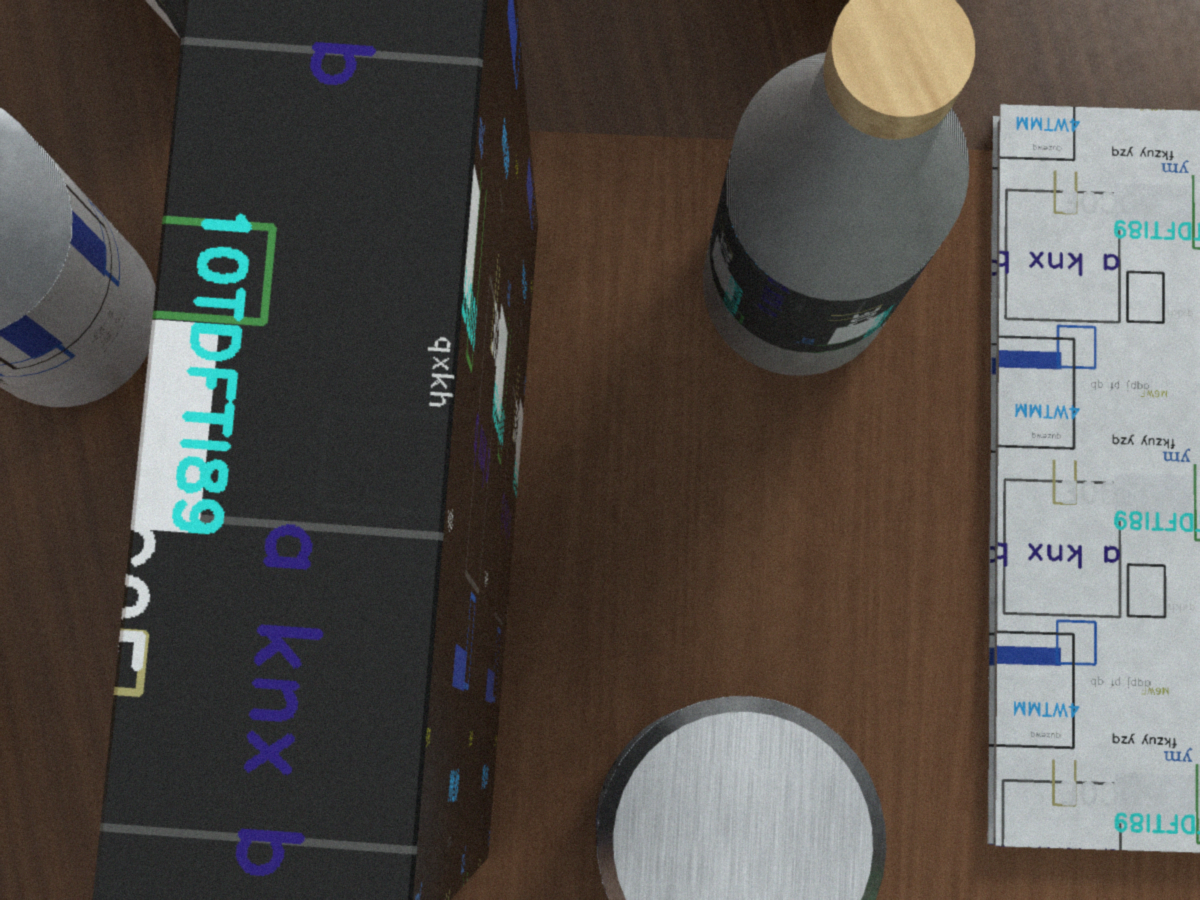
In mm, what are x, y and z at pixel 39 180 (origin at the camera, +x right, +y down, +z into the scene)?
(-140, -67, 540)

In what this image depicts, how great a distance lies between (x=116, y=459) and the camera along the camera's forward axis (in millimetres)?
674

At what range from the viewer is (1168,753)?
64.8 cm

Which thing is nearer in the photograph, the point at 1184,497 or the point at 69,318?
the point at 69,318

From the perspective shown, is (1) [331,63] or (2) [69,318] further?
(2) [69,318]

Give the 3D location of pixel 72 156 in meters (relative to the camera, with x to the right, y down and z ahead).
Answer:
(-0.167, -0.093, 0.687)

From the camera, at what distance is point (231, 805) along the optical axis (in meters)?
0.369

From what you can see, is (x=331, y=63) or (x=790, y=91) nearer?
(x=331, y=63)

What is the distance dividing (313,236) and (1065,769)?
352 mm

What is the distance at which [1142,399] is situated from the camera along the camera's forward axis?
66.3 cm

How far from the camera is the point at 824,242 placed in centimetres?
52.7

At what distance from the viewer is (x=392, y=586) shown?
0.374 metres

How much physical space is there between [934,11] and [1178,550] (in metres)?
0.260

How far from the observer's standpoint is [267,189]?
0.384 meters

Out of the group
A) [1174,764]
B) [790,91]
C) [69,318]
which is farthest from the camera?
[1174,764]

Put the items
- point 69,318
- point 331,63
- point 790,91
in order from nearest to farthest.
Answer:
point 331,63 < point 790,91 < point 69,318

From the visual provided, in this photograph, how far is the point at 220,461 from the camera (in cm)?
37.7

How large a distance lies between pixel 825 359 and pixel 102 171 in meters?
0.236

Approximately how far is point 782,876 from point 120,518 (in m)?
0.246

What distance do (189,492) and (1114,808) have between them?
0.365 m

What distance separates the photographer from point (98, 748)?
662 millimetres

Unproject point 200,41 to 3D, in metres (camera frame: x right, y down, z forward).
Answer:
(-0.071, -0.073, 0.387)

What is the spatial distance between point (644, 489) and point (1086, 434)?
0.136 meters
